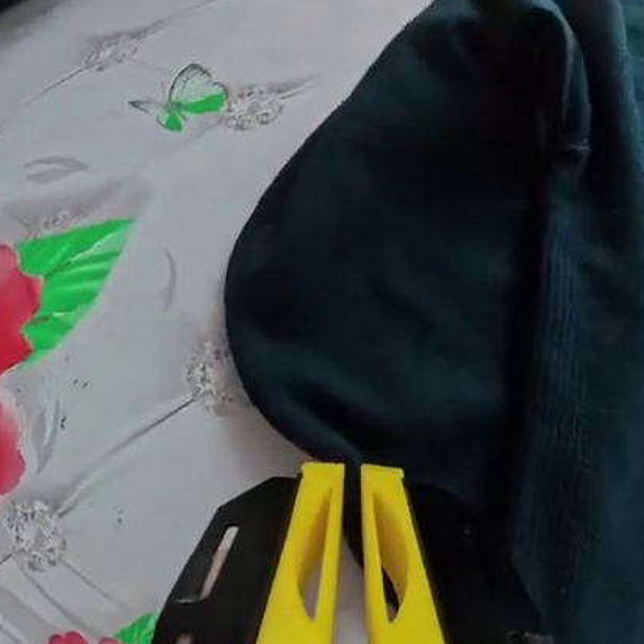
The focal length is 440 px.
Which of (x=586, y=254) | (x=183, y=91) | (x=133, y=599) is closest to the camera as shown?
(x=133, y=599)

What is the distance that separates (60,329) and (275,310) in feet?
0.304

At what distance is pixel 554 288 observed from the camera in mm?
168

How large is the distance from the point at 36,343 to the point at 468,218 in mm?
191

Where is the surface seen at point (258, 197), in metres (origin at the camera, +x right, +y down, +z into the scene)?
(-0.027, -0.054, 0.191)

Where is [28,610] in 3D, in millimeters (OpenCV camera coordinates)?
(-132, 110, 136)

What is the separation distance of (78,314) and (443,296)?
0.151 meters

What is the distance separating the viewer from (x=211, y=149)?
0.657 feet

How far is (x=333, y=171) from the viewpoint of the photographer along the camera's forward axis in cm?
19.4

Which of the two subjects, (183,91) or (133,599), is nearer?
(133,599)

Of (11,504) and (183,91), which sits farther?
(183,91)

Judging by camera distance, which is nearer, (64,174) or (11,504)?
(11,504)

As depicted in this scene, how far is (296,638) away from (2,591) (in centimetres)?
16.8

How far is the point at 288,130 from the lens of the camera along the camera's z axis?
8.02 inches

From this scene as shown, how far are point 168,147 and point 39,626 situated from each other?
220mm

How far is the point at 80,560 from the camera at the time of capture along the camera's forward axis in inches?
5.67

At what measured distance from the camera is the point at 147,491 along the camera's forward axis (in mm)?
153

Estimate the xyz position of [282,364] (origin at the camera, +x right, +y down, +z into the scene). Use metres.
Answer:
(-0.015, 0.016, 0.170)

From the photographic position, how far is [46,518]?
14.9 centimetres

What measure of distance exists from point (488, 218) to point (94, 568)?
0.221 metres

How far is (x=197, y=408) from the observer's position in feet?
0.535

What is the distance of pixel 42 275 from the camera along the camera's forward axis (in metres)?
0.180

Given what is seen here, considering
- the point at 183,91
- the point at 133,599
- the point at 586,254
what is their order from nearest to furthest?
the point at 133,599, the point at 586,254, the point at 183,91
